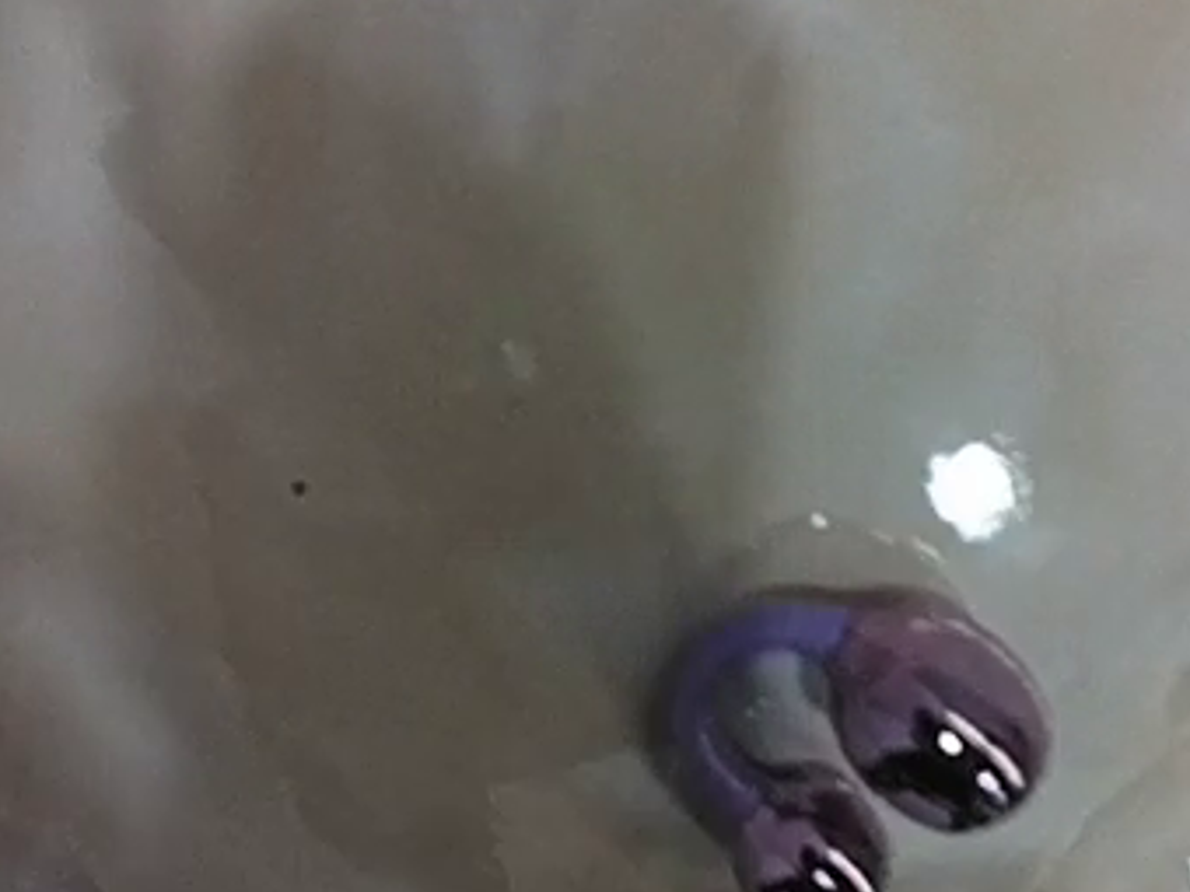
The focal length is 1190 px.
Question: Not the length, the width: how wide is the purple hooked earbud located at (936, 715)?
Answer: 0.021 m

